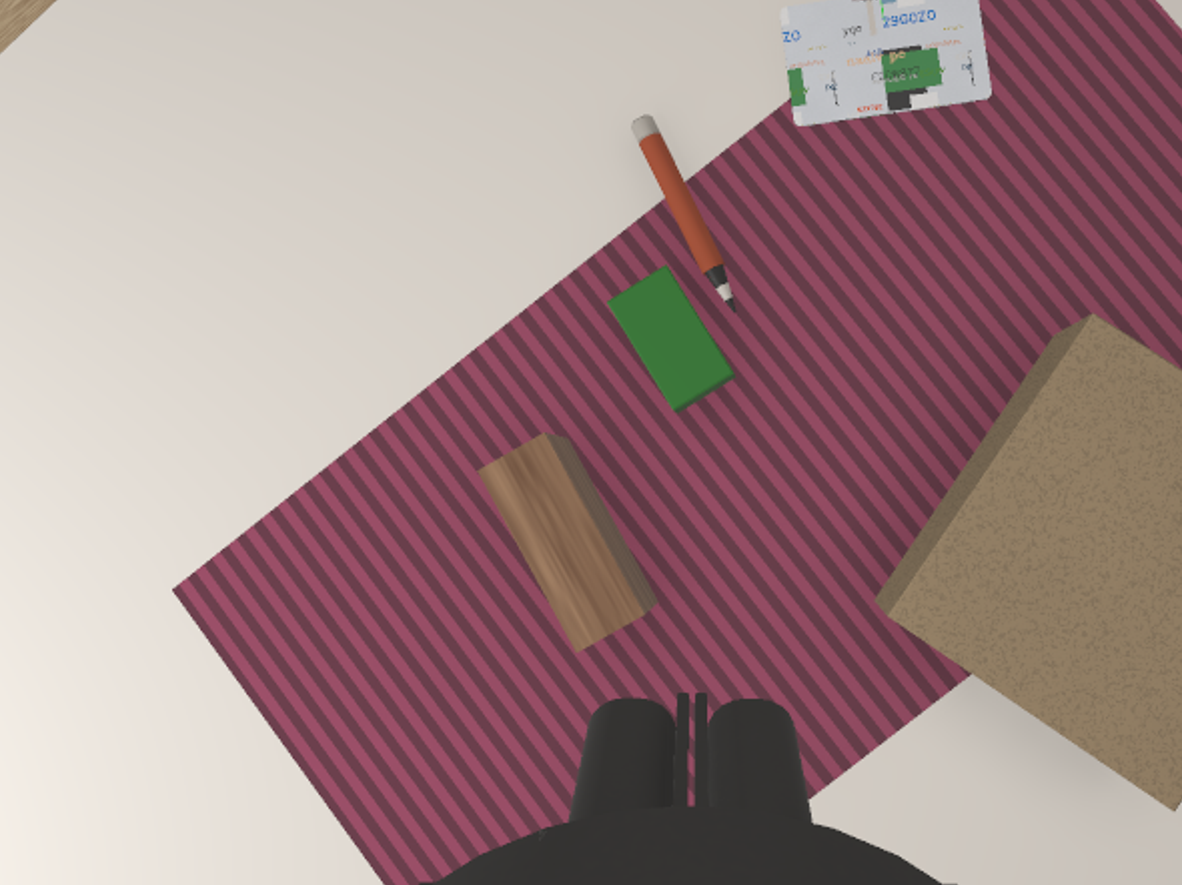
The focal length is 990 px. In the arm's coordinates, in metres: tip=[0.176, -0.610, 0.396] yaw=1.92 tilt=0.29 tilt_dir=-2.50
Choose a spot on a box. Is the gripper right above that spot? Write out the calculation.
Box: pixel (1128, 555)
Spot straight below the gripper: (752, 561)
Error right in the image ≈ 0.139 m
Error up in the image ≈ 0.009 m
Image right, in the arm's axes = (cos(yaw), sin(yaw)) = (cos(1.92), sin(1.92)) = (-0.342, 0.940)
Image up, in the arm's axes = (-sin(yaw), cos(yaw)) = (-0.940, -0.342)
Move = error right · image right + error up · image up = 0.139 · (-0.342, 0.940) + 0.009 · (-0.940, -0.342) = (-0.056, 0.128) m
Goal = tip + move = (0.176, -0.610) + (-0.056, 0.128) = (0.120, -0.482) m
Length of the move = √((-0.056)² + 0.128²) = 0.140 m
Lined up (within 0.02 m)? 0.140 ≥ 0.02, so no
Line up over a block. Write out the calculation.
Block: pixel (567, 539)
Spot straight below the gripper: (752, 561)
Error right in the image ≈ -0.072 m
Error up in the image ≈ 0.010 m
Image right, in the arm's axes = (cos(yaw), sin(yaw)) = (cos(1.92), sin(1.92)) = (-0.342, 0.940)
Image up, in the arm's axes = (-sin(yaw), cos(yaw)) = (-0.940, -0.342)
Move = error right · image right + error up · image up = -0.072 · (-0.342, 0.940) + 0.010 · (-0.940, -0.342) = (0.015, -0.071) m
Goal = tip + move = (0.176, -0.610) + (0.015, -0.071) = (0.191, -0.681) m
Length of the move = √(0.015² + (-0.071)²) = 0.073 m
Lined up already (within 0.02 m)? 0.073 ≥ 0.02, so no
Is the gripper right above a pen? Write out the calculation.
Pen: pixel (682, 205)
Spot straight below the gripper: (752, 561)
Error right in the image ≈ -0.032 m
Error up in the image ≈ 0.152 m
Image right, in the arm's axes = (cos(yaw), sin(yaw)) = (cos(1.92), sin(1.92)) = (-0.342, 0.940)
Image up, in the arm's axes = (-sin(yaw), cos(yaw)) = (-0.940, -0.342)
Move = error right · image right + error up · image up = -0.032 · (-0.342, 0.940) + 0.152 · (-0.940, -0.342) = (-0.132, -0.082) m
Goal = tip + move = (0.176, -0.610) + (-0.132, -0.082) = (0.044, -0.692) m
Length of the move = √((-0.132)² + (-0.082)²) = 0.155 m
Lined up (within 0.02 m)? 0.155 ≥ 0.02, so no
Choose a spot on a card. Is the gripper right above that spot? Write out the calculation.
Card: pixel (886, 53)
Spot straight below the gripper: (752, 561)
Error right in the image ≈ 0.056 m
Error up in the image ≈ 0.222 m
Image right, in the arm's axes = (cos(yaw), sin(yaw)) = (cos(1.92), sin(1.92)) = (-0.342, 0.940)
Image up, in the arm's axes = (-sin(yaw), cos(yaw)) = (-0.940, -0.342)
Move = error right · image right + error up · image up = 0.056 · (-0.342, 0.940) + 0.222 · (-0.940, -0.342) = (-0.228, -0.023) m
Goal = tip + move = (0.176, -0.610) + (-0.228, -0.023) = (-0.052, -0.633) m
Length of the move = √((-0.228)² + (-0.023)²) = 0.229 m
Lined up (within 0.02 m)? 0.229 ≥ 0.02, so no
